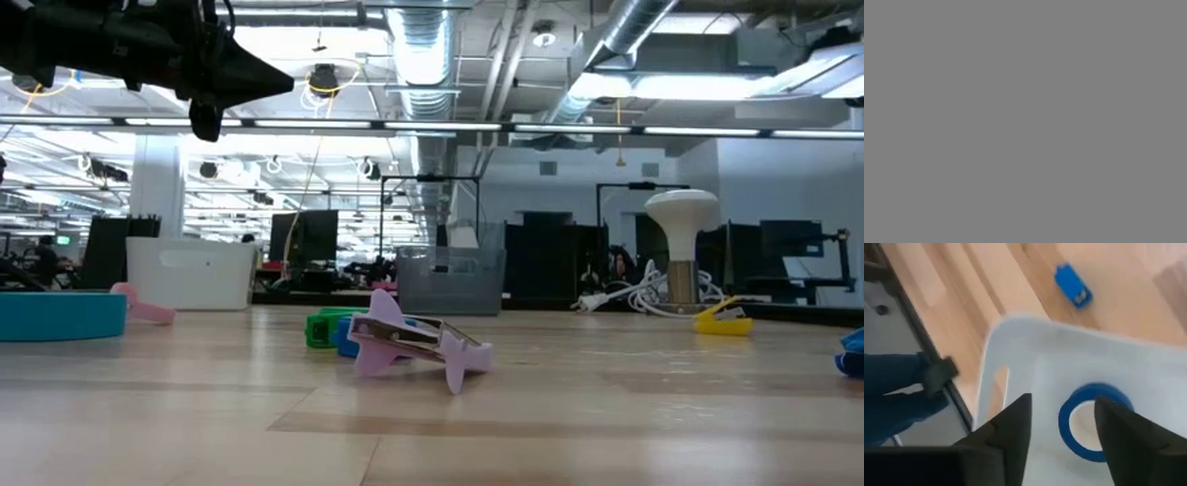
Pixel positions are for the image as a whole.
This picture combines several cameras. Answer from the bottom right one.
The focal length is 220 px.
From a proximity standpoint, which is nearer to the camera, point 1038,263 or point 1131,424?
point 1131,424

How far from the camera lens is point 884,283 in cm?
28.8

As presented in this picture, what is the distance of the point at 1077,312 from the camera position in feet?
0.648

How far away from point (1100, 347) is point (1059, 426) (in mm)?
78

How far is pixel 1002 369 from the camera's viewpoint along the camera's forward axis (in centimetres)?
23.8

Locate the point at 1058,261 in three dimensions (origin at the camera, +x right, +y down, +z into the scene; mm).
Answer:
(31, -95, 200)

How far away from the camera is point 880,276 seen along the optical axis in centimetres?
27.9

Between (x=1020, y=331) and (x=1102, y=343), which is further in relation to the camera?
(x=1102, y=343)

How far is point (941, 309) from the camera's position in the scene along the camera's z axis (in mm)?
266

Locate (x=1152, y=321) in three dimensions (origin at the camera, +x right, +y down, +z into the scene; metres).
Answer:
(0.105, -0.035, 0.172)

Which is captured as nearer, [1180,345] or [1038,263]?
[1180,345]

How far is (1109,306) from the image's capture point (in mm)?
185

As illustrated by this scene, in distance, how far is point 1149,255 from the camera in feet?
0.548

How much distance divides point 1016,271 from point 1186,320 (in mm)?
157

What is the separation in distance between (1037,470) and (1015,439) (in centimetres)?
17.3

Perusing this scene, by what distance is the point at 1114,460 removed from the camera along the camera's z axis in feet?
0.265

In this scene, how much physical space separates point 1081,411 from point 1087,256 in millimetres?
135
